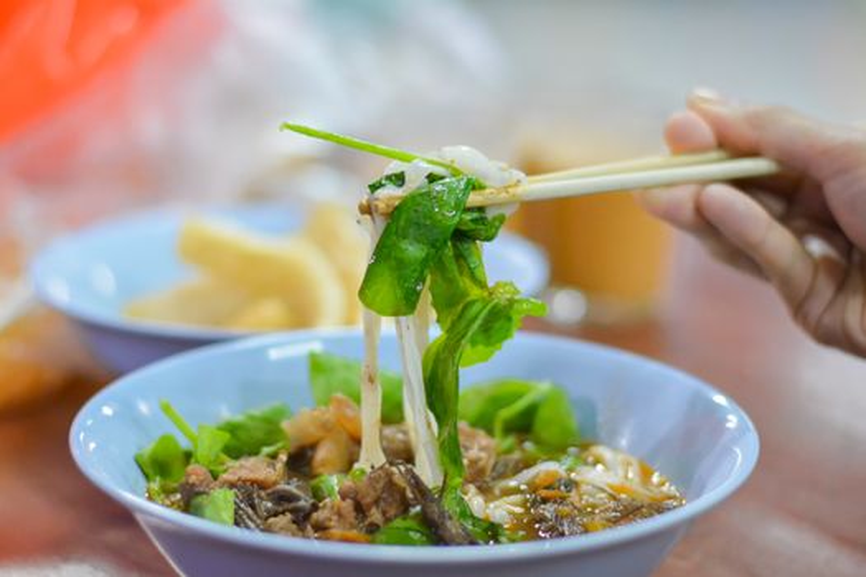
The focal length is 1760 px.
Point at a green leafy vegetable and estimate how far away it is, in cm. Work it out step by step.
Pixel: (449, 386)
Opposite edges: (452, 511), (469, 300)
Span in pixels = √((469 - 452)² + (511 - 300)²) = 212 px
Real span ≈ 5.6 cm
Depth = focal length × real span / span in pixels = 1760 × 5.6 / 212 = 46.5 cm
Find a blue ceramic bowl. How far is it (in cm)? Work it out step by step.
Pixel: (154, 264)
Opposite edges: (35, 289), (535, 249)
Span in pixels = √((535 - 35)² + (289 - 249)²) = 502 px
Real span ≈ 18.8 cm
Depth = focal length × real span / span in pixels = 1760 × 18.8 / 502 = 65.9 cm
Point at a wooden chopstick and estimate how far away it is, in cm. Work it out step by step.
Pixel: (606, 182)
Opposite edges: (358, 208), (777, 165)
Span in pixels = √((777 - 358)² + (208 - 165)²) = 421 px
Real span ≈ 11.7 cm
Depth = focal length × real span / span in pixels = 1760 × 11.7 / 421 = 48.9 cm
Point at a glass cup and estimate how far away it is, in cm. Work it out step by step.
Pixel: (594, 236)
Opposite edges: (550, 131), (625, 323)
Span in pixels = √((625 - 550)² + (323 - 131)²) = 206 px
Real span ≈ 8.6 cm
Depth = focal length × real span / span in pixels = 1760 × 8.6 / 206 = 73.5 cm
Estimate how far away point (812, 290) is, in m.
0.554
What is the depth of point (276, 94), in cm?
84.2
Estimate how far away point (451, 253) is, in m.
0.462
